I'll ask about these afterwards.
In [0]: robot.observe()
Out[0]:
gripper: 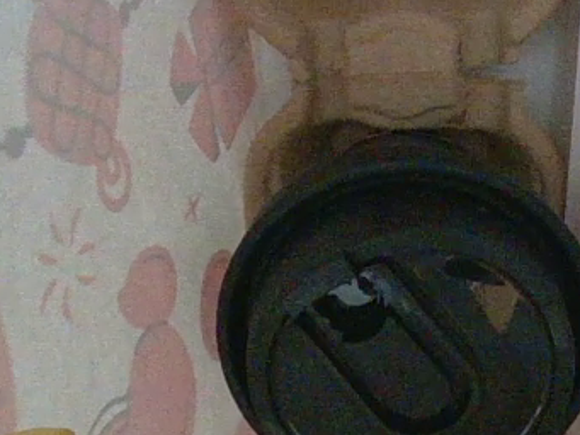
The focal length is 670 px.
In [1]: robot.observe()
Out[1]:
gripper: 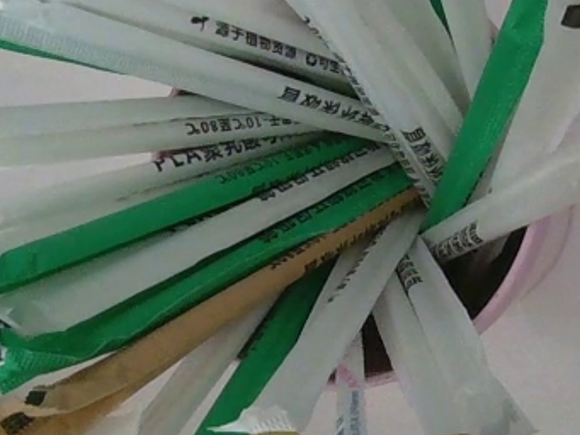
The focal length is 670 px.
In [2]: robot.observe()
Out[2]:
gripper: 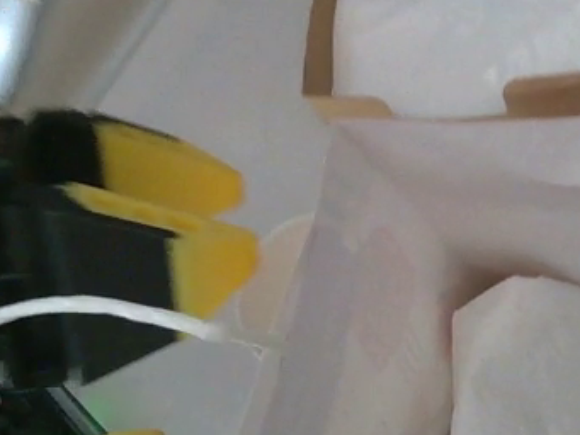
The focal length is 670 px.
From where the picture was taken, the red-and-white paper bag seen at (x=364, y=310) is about 23.2 centimeters away.
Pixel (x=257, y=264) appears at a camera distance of 23.0 centimeters.
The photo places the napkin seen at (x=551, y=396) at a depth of 26.3 centimeters.
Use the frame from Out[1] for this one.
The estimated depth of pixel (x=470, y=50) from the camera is 13.3 centimeters.
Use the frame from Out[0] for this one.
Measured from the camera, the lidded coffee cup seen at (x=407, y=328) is 13.6 centimeters away.
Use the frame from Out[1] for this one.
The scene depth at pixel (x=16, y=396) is 13.0 centimeters.
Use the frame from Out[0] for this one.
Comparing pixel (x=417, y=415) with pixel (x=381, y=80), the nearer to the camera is pixel (x=417, y=415).
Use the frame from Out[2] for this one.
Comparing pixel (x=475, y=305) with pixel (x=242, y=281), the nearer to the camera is pixel (x=242, y=281).
